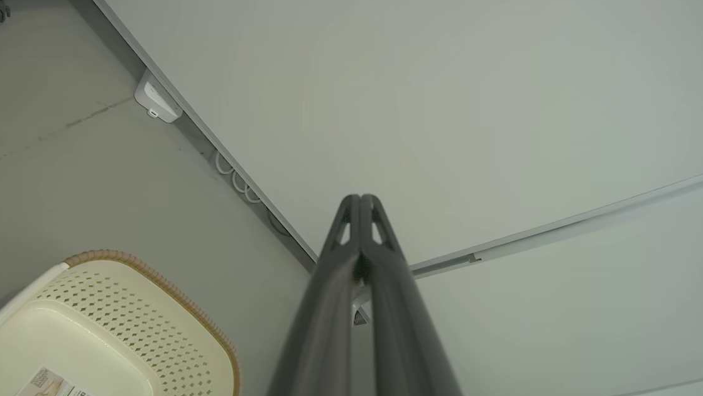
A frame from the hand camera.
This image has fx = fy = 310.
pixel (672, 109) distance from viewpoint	23 in
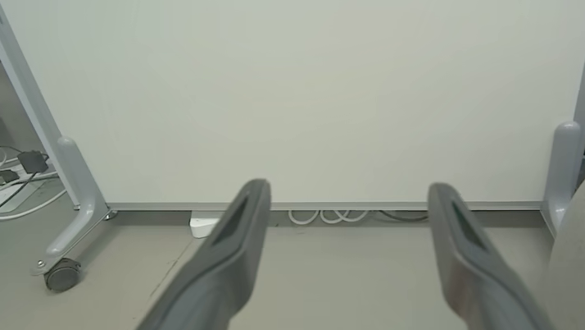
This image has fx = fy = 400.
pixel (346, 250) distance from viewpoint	31 in
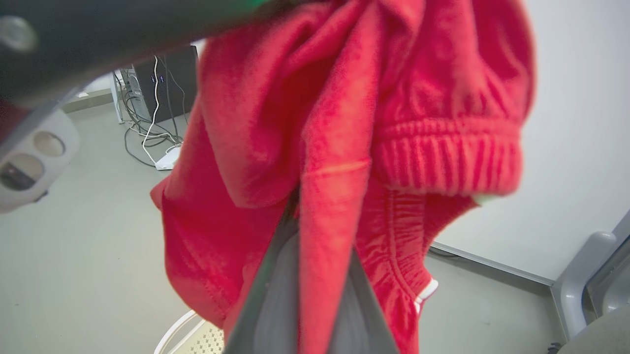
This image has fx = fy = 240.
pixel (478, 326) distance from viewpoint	21 in
